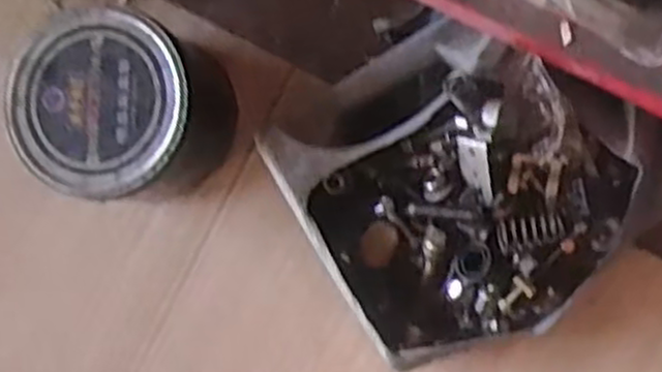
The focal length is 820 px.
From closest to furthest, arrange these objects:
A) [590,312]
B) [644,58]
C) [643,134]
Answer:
1. [644,58]
2. [643,134]
3. [590,312]

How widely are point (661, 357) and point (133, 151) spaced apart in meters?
0.46

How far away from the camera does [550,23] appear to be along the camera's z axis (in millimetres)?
563

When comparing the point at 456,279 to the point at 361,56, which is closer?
the point at 456,279

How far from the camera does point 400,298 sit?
0.66 meters

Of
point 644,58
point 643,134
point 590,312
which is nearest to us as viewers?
point 644,58

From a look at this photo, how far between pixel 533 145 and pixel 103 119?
12.83 inches

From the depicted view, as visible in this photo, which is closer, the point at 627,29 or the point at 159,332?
the point at 627,29

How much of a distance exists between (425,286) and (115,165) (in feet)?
0.84

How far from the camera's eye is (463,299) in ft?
2.09

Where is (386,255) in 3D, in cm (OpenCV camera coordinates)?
(4.4, 5.5, 64.3)

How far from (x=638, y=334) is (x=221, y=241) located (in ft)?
1.22

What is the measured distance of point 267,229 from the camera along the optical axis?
719 millimetres

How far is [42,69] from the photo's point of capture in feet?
2.08

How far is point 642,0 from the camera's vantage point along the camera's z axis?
1.738 feet

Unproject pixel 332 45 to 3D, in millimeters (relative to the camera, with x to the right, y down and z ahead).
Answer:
(2, -124, 728)

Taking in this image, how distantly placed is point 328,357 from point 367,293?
0.313ft

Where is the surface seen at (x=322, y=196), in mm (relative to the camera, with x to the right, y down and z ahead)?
(-7, 9, 642)

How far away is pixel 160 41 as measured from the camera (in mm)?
634

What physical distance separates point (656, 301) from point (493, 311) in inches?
5.95

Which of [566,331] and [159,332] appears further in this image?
[159,332]

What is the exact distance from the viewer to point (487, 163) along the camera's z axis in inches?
23.71

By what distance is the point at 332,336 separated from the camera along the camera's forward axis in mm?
719
